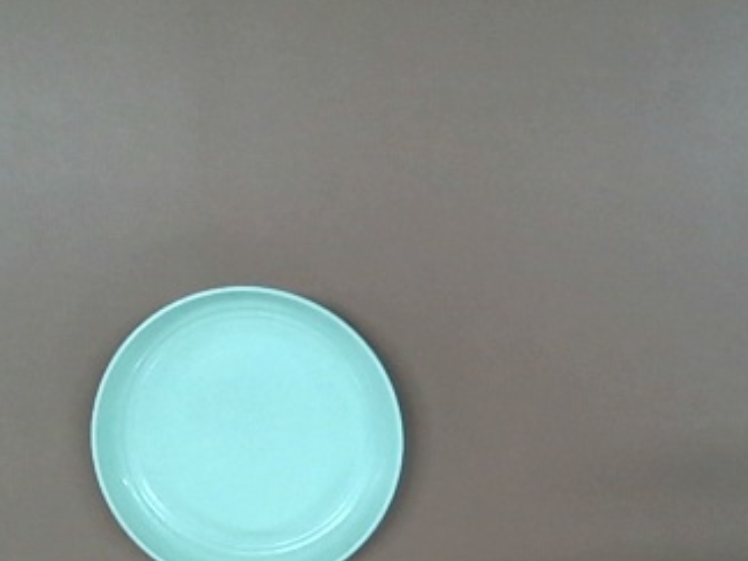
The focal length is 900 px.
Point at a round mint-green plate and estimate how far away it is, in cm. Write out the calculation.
Position in the image: (248, 435)
Opposite edges: (93, 438), (402, 438)
Span in pixels = 402 - 93 = 309 px
True span ≈ 19.8 cm
Depth = focal length × true span / span in pixels = 900 × 19.8 / 309 = 57.7 cm
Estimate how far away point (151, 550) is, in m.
0.583
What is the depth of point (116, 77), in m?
0.554
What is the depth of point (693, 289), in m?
0.570
